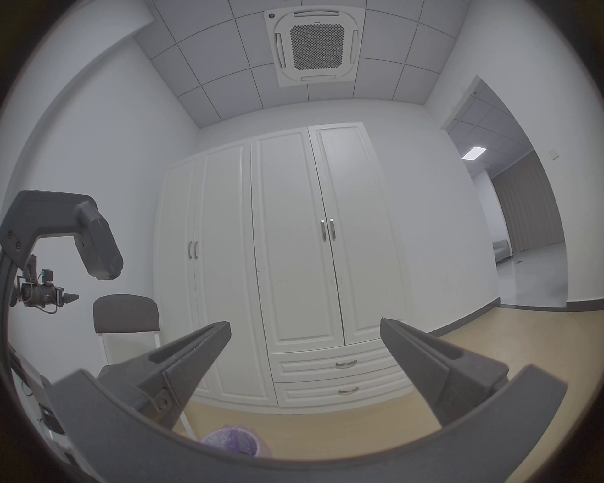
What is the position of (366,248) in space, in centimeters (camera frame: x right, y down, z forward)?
(33.4, 3.2, 81.2)

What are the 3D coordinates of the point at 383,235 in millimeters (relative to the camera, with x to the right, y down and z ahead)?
(438, -32, 816)

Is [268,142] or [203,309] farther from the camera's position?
[268,142]

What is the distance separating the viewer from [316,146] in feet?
3.112

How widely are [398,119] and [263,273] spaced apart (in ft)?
7.923

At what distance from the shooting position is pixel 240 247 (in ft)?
2.822

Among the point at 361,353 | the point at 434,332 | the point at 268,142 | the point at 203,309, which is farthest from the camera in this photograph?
the point at 434,332

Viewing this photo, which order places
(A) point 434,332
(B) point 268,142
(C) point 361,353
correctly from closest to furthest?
(C) point 361,353 < (B) point 268,142 < (A) point 434,332

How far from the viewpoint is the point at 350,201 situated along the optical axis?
86.4cm

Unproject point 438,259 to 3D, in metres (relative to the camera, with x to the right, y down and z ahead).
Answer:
(1.306, 0.172, 1.282)

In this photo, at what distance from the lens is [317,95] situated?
1693mm

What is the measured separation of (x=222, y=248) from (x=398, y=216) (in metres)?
1.454

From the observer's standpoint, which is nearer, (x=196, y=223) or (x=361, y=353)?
(x=361, y=353)

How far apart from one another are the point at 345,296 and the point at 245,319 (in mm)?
533

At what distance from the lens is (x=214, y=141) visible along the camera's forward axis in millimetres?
1753

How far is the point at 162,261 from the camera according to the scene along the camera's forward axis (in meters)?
0.882

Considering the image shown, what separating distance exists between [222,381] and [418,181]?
92.85 inches

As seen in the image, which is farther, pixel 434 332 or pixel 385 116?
pixel 385 116

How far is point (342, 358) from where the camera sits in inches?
27.92

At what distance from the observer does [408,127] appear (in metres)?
1.590

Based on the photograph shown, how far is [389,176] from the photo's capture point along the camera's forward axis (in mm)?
1471

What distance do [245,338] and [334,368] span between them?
491mm

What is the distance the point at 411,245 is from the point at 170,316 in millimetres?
1972
